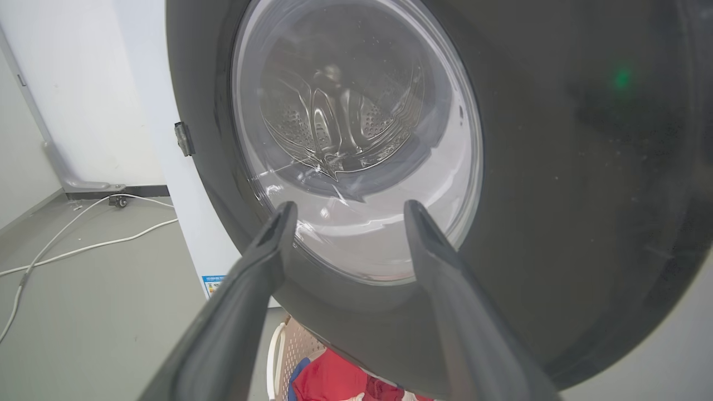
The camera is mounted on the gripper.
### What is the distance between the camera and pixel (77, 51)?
31.5 inches

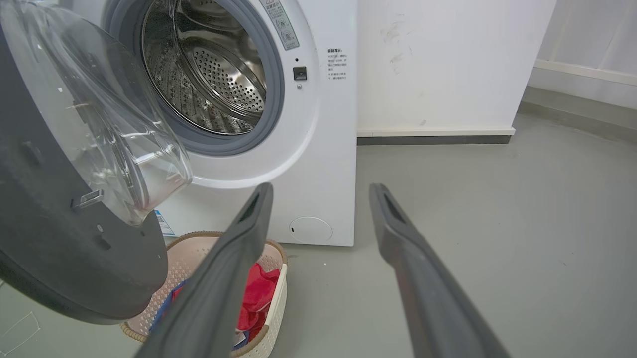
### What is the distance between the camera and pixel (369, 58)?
36.6 inches

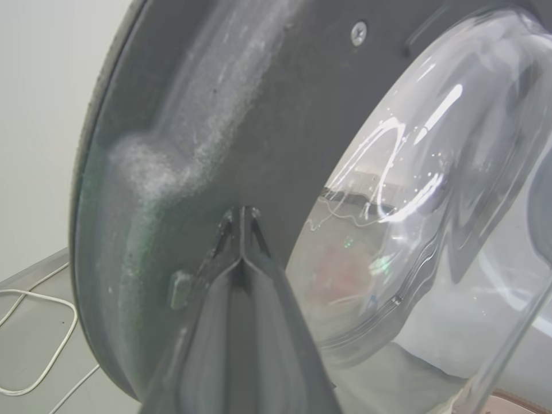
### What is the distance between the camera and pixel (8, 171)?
20.2 inches

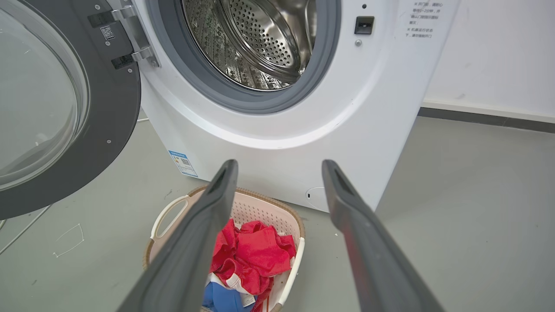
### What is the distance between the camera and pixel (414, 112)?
12.5 inches

